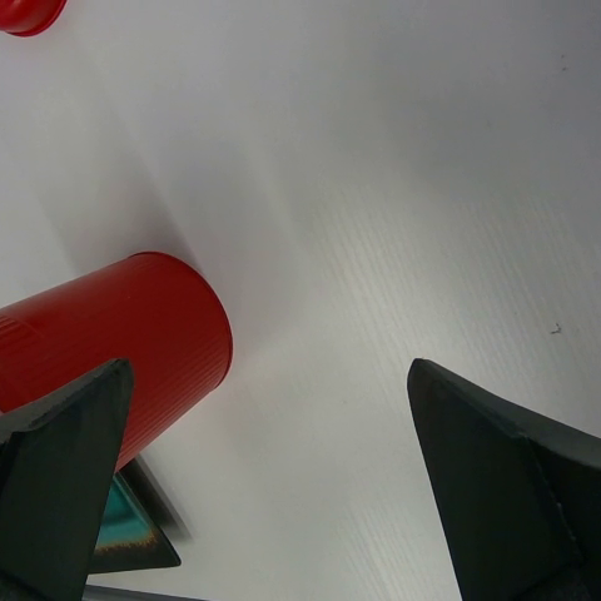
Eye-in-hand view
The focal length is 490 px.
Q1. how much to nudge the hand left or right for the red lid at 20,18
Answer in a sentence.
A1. With respect to the gripper tips, the lateral displacement of the red lid at 20,18 is 14.1cm left.

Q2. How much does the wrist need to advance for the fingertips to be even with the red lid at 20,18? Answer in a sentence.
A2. The red lid at 20,18 lies ahead of the gripper tips, along the gripper axis, by 22.2cm.

